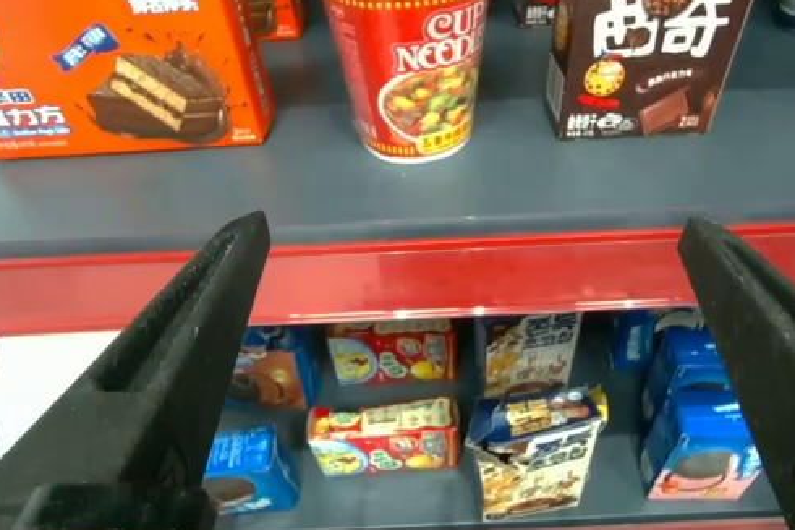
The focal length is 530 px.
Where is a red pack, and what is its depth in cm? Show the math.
Location: (384, 350)
Endpoints: (331, 353), (455, 349)
Size in the image = √((455 - 331)² + (353 - 349)²) = 124 px
True size ≈ 15.7 cm
Distance from the camera = focal length · true size / size in the image = 530 · 15.7 / 124 = 67.1 cm
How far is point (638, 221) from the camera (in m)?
0.27
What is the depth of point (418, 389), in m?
0.69
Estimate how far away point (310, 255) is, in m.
0.26
